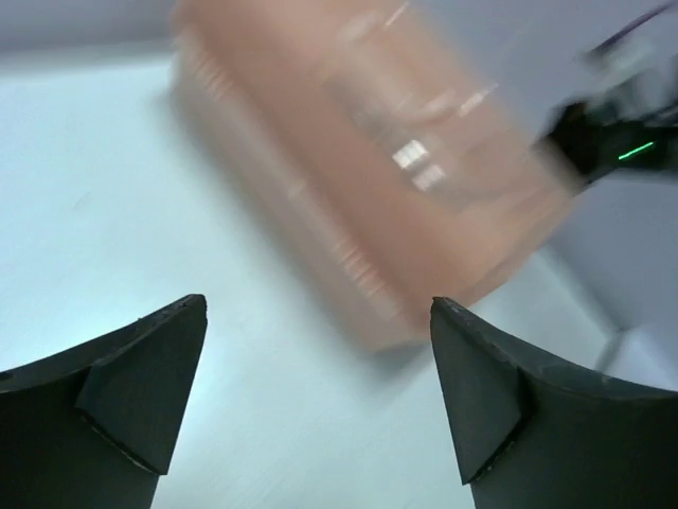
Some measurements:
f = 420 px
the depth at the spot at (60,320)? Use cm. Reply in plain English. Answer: The spot at (60,320) is at a depth of 34.2 cm.
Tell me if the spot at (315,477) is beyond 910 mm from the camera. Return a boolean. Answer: False
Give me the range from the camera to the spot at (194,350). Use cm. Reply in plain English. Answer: The camera sees the spot at (194,350) at a depth of 13.9 cm.
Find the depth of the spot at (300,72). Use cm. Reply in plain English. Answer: The estimated depth of the spot at (300,72) from the camera is 37.0 cm.
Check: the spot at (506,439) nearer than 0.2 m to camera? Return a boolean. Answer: True
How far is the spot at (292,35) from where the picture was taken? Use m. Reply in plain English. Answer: The distance from the camera to the spot at (292,35) is 0.370 m.
